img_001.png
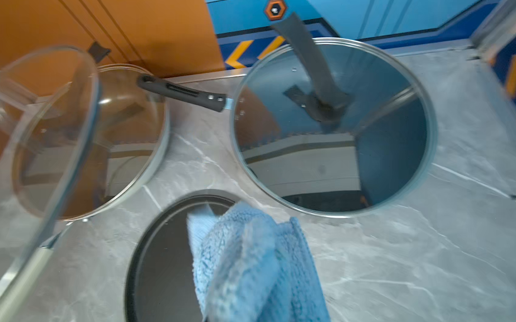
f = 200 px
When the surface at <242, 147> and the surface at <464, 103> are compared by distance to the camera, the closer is the surface at <242, 147>.
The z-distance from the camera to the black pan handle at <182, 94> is 14.4 in.
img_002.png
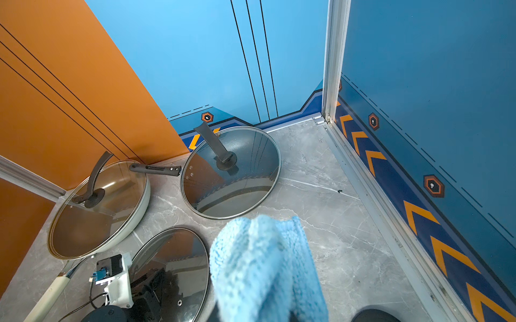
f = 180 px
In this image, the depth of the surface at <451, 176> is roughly 12.5 in.
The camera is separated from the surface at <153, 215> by 23.8 in.
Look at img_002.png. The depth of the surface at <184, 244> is 20.2 in.
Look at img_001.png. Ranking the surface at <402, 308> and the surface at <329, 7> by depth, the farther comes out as the surface at <329, 7>.
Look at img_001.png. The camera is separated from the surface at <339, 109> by 11.2 in.
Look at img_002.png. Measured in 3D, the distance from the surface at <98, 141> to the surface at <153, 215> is 13.5 in.
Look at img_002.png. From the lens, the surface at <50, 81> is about 20.0 in away.
